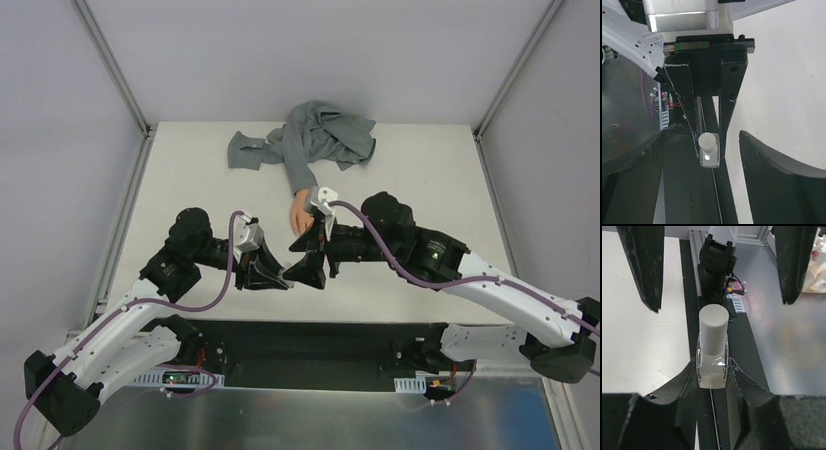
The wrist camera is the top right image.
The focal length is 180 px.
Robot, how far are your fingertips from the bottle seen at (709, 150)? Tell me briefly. From the fingertips, the distance to the bottle seen at (709, 150) comes to 2.0 centimeters.
